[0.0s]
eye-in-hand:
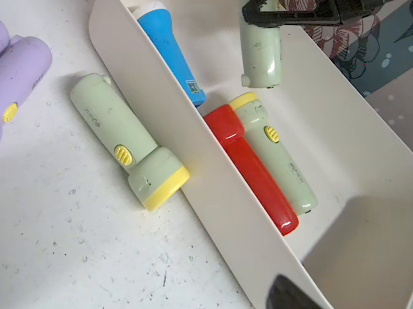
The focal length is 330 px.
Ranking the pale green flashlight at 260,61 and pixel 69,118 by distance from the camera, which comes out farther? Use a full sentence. For the pale green flashlight at 260,61 versus pixel 69,118, the deeper object is the pale green flashlight at 260,61.
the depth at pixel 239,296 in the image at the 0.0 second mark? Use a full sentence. The distance from the camera to pixel 239,296 in the image at the 0.0 second mark is 316 millimeters.
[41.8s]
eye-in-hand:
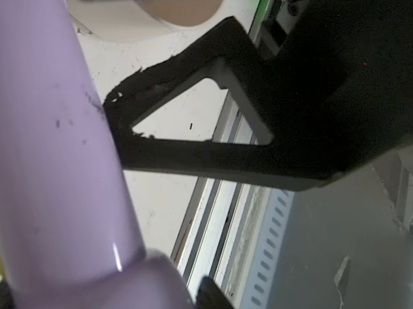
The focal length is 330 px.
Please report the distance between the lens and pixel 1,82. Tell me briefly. Pixel 1,82 sits 61 millimeters from the camera.
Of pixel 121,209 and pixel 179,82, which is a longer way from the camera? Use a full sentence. Of pixel 121,209 and pixel 179,82, the camera is farther from pixel 179,82.
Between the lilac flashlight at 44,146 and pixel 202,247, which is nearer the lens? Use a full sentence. Between pixel 202,247 and the lilac flashlight at 44,146, the one closer to the camera is the lilac flashlight at 44,146.
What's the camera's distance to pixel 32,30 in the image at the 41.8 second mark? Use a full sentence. The estimated depth of pixel 32,30 in the image at the 41.8 second mark from the camera is 64 millimeters.
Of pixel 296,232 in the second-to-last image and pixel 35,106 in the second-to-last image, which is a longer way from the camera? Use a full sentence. Comparing pixel 296,232 in the second-to-last image with pixel 35,106 in the second-to-last image, the object at greater depth is pixel 296,232 in the second-to-last image.
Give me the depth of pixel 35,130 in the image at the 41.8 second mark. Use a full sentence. The z-distance from the camera to pixel 35,130 in the image at the 41.8 second mark is 63 millimeters.
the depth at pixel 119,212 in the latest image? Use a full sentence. The range from the camera to pixel 119,212 in the latest image is 73 millimeters.
